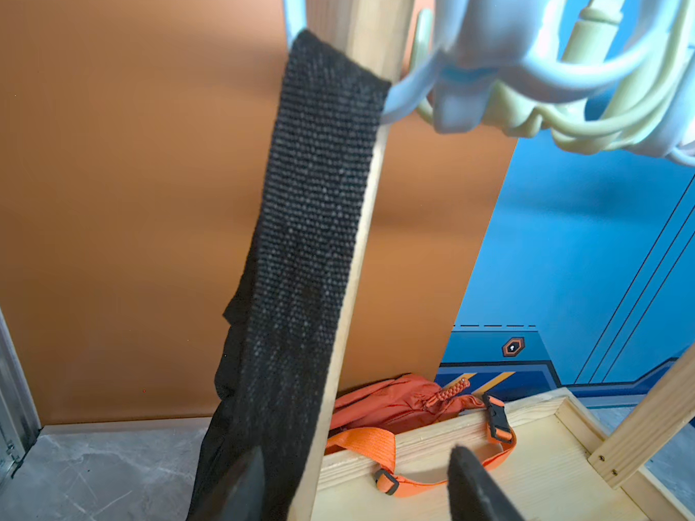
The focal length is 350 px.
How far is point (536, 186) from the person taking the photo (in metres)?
0.466

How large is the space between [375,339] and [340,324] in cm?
46.7

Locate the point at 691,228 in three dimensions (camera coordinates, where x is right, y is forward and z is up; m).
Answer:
(0.572, 0.557, 0.049)

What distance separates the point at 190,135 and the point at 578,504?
673 mm

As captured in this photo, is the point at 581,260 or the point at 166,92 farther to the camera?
the point at 581,260

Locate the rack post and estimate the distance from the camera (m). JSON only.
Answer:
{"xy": [367, 11], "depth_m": 0.082}

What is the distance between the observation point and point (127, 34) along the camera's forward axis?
1.058 ft

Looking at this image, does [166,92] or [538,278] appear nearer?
[166,92]

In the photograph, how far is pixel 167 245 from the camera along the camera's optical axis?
412 mm

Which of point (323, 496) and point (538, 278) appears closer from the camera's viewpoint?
point (323, 496)

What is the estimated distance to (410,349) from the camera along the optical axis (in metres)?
0.557

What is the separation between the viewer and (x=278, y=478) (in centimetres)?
8.6

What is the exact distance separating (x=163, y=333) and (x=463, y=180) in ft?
1.431

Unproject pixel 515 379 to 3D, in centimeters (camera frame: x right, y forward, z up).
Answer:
(32.4, 64.8, -21.6)

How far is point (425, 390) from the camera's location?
1.881 ft

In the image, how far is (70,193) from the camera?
371mm

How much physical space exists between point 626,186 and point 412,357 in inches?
15.69

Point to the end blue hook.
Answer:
[409, 94]

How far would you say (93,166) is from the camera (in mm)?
364
